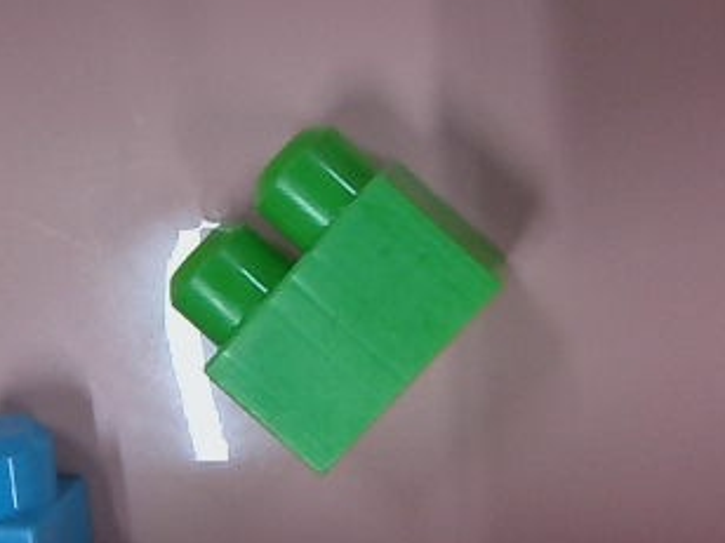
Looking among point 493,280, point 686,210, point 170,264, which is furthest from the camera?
point 170,264

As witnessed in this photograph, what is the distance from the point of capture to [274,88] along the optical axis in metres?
0.274

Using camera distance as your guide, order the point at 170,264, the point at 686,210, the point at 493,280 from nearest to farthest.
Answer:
the point at 493,280 < the point at 686,210 < the point at 170,264

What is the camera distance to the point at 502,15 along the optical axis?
0.857 ft

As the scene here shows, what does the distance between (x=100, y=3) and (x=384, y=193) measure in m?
0.094

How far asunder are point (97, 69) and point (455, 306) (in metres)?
0.112

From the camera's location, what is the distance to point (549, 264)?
0.894 ft

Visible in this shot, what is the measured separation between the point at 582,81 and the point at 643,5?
0.075 ft

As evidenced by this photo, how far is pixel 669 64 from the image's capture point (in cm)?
25.8

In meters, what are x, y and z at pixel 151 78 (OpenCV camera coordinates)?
(-0.053, -0.049, 0.278)

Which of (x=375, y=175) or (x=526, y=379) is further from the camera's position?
(x=526, y=379)

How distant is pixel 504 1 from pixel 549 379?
0.314ft

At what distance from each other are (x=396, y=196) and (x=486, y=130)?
0.133 feet

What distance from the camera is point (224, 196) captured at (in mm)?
282

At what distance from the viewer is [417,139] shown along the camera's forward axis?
0.271 m

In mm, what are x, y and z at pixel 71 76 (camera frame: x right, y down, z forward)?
(-74, -50, 280)

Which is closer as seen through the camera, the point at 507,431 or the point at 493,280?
the point at 493,280

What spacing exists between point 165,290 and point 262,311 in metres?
0.050

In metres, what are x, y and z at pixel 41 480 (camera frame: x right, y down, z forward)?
(-0.082, 0.053, 0.287)

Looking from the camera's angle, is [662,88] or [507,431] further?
[507,431]

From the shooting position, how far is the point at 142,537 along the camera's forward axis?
1.003 feet

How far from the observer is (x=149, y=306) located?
0.954ft

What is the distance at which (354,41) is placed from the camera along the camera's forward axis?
268 mm
